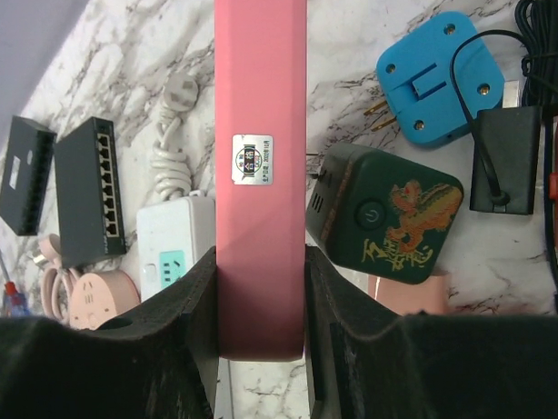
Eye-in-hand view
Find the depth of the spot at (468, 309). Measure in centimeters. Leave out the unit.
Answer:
19.6
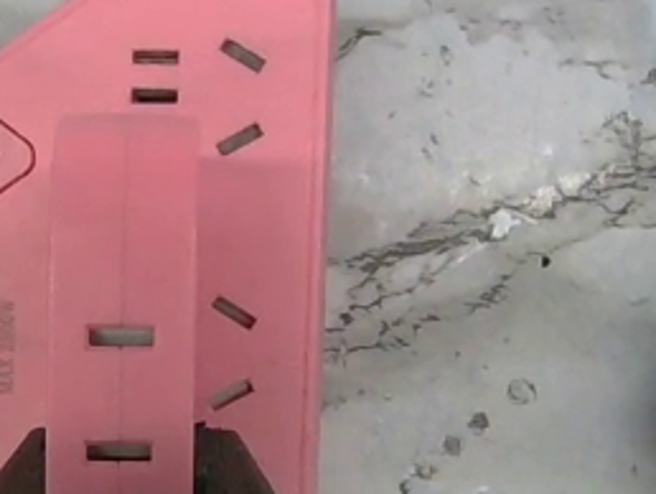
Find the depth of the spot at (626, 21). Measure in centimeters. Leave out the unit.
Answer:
23.3
